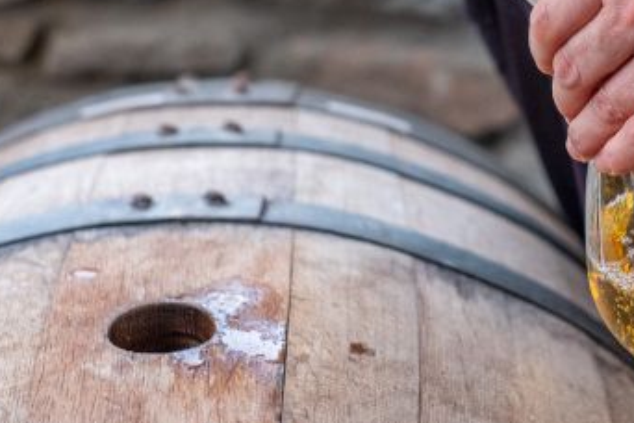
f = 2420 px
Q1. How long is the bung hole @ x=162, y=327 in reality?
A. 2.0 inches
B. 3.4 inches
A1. A.

